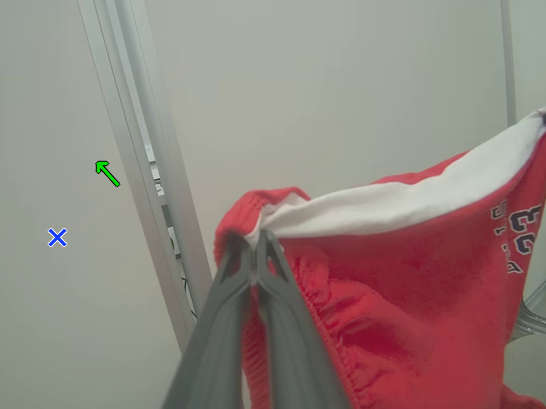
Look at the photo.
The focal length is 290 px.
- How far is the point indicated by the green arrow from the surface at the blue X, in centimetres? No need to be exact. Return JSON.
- {"answer_cm": 10}
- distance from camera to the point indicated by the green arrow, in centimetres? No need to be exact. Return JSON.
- {"answer_cm": 35}
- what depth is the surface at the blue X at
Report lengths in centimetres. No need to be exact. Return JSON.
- {"answer_cm": 32}
